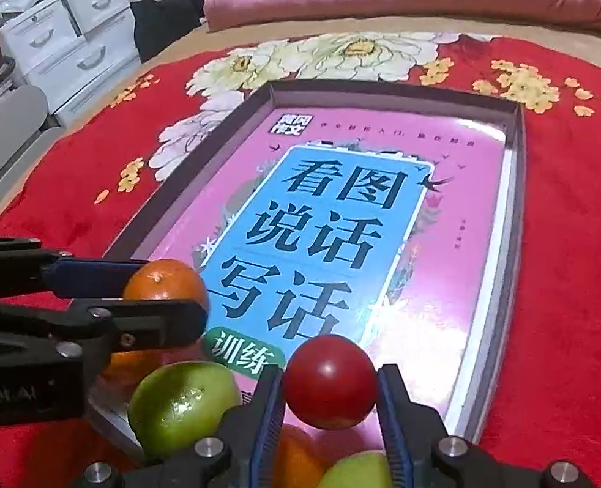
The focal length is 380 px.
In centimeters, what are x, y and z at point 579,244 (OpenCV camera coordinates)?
(16.3, -0.4, 17.6)

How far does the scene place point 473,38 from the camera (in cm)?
34.4

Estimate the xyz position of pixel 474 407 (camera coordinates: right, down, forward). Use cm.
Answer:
(6.9, 6.5, 12.8)

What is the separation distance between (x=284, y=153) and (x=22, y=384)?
26.0cm

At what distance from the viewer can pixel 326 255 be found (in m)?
0.217

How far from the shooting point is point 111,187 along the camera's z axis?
337 millimetres

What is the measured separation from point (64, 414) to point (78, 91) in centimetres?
150.3

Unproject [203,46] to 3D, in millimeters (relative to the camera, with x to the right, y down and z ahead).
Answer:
(-201, -401, 666)

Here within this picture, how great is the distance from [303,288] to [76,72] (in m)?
1.453

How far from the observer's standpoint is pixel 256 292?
8.32 inches

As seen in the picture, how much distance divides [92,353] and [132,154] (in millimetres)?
328

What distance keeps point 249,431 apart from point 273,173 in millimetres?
222

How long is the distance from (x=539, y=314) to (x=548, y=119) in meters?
0.189

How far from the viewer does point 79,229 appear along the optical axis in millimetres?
316

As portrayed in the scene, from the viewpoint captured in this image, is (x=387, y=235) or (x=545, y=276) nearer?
(x=545, y=276)

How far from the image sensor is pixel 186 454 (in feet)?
0.240

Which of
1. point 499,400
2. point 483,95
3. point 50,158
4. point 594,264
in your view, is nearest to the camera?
point 499,400

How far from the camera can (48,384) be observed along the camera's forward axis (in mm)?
71

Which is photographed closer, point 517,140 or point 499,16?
point 517,140

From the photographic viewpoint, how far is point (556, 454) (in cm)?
11.3

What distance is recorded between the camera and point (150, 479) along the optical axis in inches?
2.75

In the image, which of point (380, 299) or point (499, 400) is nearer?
point (499, 400)

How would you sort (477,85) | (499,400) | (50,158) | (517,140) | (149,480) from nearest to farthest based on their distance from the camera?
1. (149,480)
2. (499,400)
3. (517,140)
4. (477,85)
5. (50,158)
